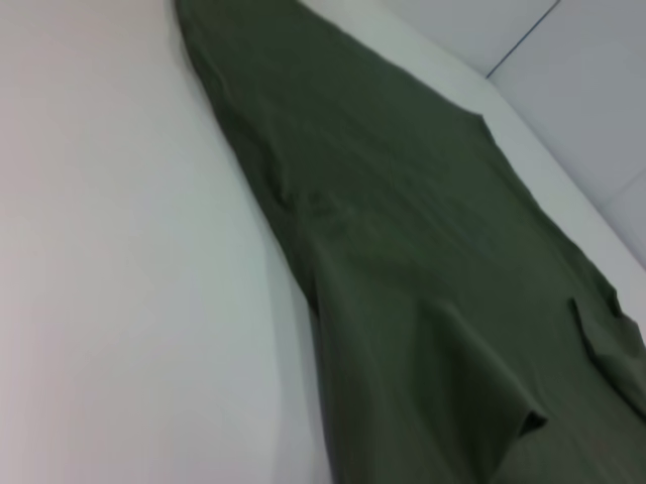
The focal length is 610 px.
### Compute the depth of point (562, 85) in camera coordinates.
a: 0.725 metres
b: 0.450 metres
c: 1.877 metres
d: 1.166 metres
d

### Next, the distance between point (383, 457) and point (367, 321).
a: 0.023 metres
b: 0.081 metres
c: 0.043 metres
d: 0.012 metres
b

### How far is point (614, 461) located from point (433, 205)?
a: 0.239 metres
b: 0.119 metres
a

